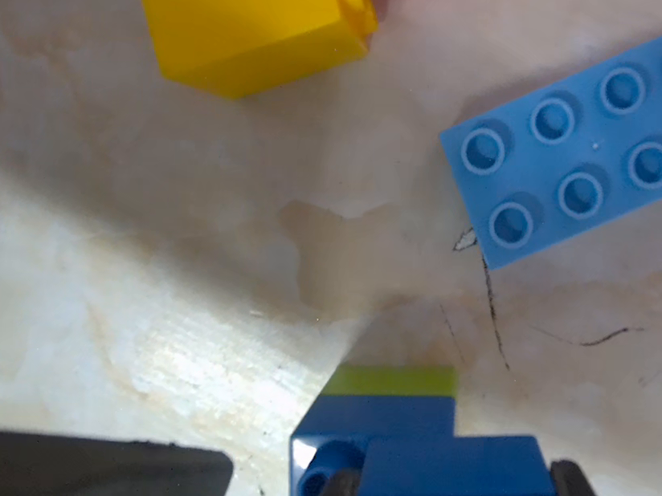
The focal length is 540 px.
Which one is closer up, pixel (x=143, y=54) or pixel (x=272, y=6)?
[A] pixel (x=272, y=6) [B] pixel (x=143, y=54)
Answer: [A]
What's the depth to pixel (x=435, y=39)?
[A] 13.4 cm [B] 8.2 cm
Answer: [A]
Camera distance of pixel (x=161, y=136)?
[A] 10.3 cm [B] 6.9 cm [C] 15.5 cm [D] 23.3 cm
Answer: [C]
